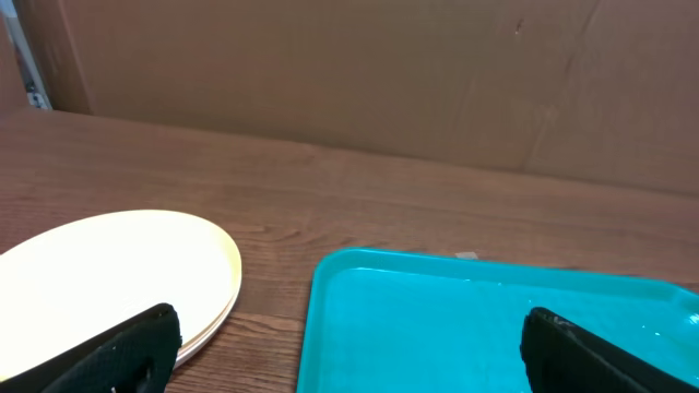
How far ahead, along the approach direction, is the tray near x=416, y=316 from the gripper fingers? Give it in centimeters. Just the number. 16.8
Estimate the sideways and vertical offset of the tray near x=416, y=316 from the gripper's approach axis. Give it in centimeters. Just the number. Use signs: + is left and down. [-5.9, 16.3]
